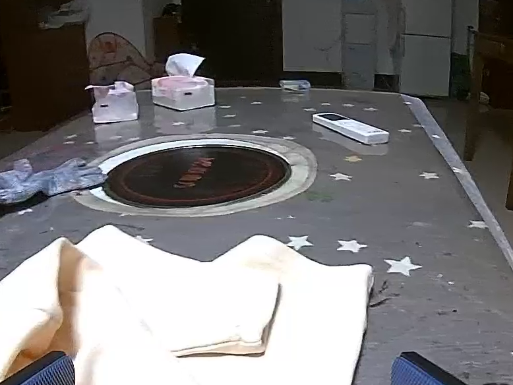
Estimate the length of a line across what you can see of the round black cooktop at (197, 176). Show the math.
True span ≈ 23.6 cm
Edge pixels: (106, 180), (290, 172)
Span in the image = √((290 - 106)² + (180 - 172)²) = 184 px
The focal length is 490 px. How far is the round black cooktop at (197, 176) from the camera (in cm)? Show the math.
Distance from the camera = focal length × true span / span in the image = 490 × 23.6 / 184 = 62.8 cm
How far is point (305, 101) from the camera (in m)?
0.978
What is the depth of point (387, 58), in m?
4.402
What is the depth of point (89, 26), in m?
4.024
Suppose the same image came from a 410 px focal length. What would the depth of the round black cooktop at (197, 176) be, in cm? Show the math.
Distance from the camera = focal length × true span / span in the image = 410 × 23.6 / 184 = 52.6 cm
